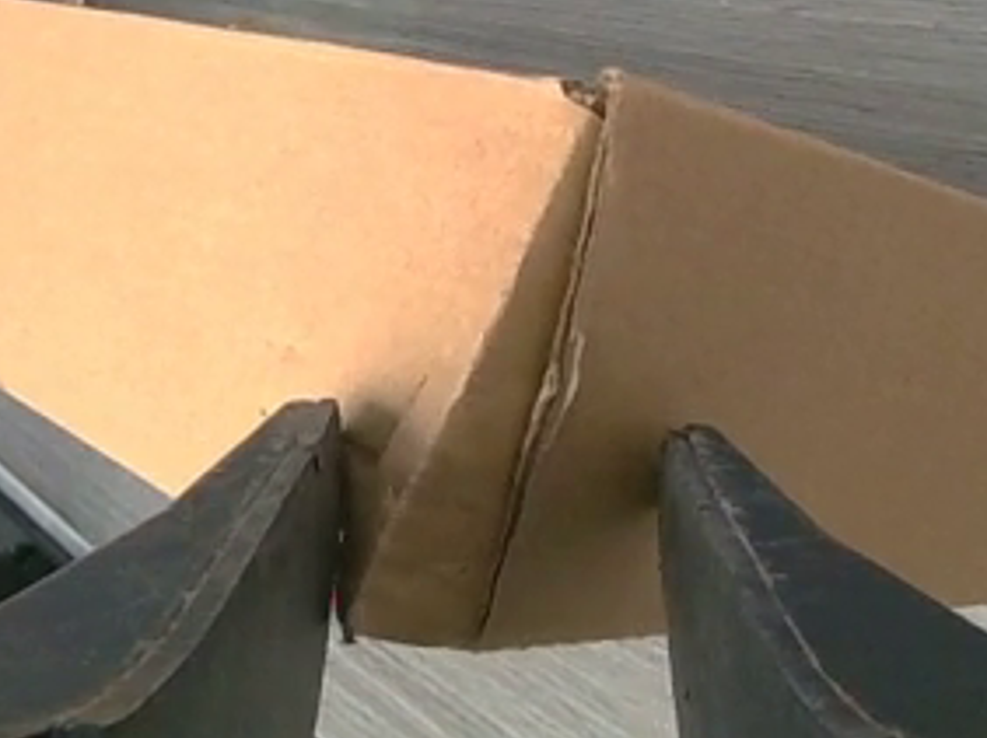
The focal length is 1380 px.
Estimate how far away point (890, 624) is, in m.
0.088
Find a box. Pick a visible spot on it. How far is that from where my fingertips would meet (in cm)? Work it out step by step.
Where the fingertips would meet: pixel (498, 441), depth ~ 14.9 cm
Box: pixel (204, 225), depth ~ 17.4 cm
Ahead = object depth - fingertip depth = 17.4 - 14.9 = 2.5 cm
Right of the fingertips ~ -3.8 cm
Down from the fingertips ~ -2.4 cm
Total distance = sqrt(ahead**2 + right**2 + down**2) = sqrt(2.5**2 + (-3.8)**2 + (-2.4)**2) = 5.1 cm
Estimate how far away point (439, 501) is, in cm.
13.6
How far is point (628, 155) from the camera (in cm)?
14.0
